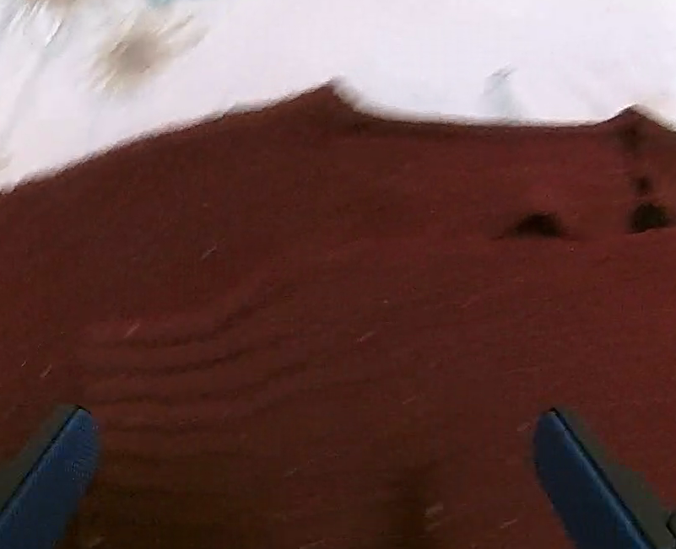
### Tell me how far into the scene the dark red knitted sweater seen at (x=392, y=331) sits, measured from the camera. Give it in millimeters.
It's about 177mm away.

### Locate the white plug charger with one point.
I can't answer that: there isn't a white plug charger in the photo.

